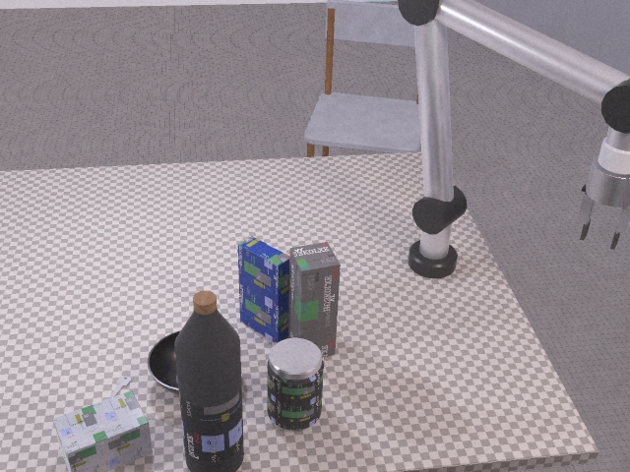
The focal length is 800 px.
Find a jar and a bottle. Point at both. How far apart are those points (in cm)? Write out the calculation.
Jar: pixel (294, 383), depth ≈ 119.2 cm
Bottle: pixel (210, 388), depth ≈ 106.7 cm
Difference across the image ≈ 11.1 cm
Depth difference = 119.2 − 106.7 = 12.5 cm
Straight-line distance = √(difference across the image² + depth difference²) = √(11.1² + 12.5²) = 16.7 cm
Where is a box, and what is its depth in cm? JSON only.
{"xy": [264, 288], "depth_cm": 136.8}
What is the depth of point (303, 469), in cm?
119.6
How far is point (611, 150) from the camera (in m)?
1.22
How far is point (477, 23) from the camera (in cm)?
128.5
